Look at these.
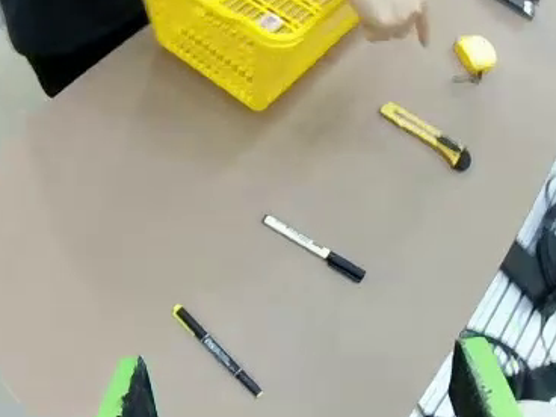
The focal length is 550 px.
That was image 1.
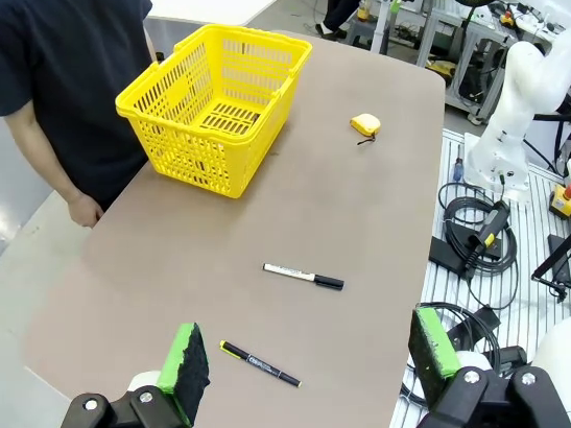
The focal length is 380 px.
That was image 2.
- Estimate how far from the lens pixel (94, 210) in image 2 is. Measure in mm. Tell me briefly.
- Maybe 878 mm.
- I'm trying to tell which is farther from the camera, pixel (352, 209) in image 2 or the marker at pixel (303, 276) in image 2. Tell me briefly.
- Pixel (352, 209) in image 2, I'd say.
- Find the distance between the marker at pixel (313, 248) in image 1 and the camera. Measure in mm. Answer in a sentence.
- I'd say 641 mm.
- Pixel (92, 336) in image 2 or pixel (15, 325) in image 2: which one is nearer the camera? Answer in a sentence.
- Pixel (92, 336) in image 2 is nearer.
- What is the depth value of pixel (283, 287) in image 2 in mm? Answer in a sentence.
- Its depth is about 611 mm.
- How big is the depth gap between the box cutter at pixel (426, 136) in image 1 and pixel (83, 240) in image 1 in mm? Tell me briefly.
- 121 mm farther.
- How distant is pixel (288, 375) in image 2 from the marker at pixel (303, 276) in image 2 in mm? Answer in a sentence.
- My estimate is 170 mm.
